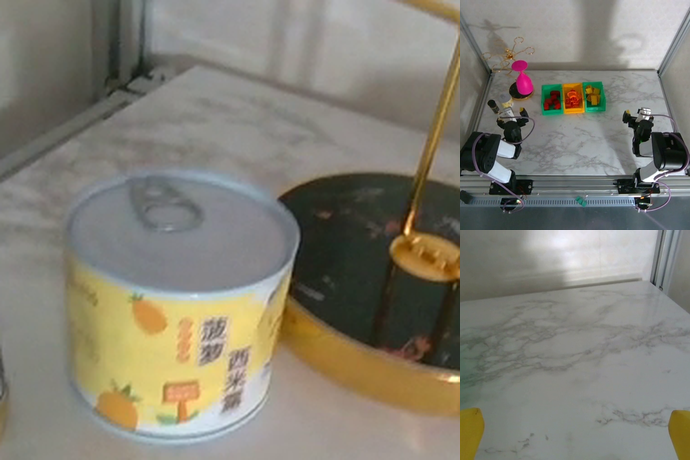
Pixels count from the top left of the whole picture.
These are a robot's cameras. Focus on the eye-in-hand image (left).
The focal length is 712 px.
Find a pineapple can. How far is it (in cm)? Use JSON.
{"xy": [180, 305], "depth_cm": 20.2}
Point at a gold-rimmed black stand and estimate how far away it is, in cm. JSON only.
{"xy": [444, 288], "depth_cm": 29.6}
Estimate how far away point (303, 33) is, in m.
0.49
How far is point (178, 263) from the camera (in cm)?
21.3
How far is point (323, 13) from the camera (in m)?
0.47
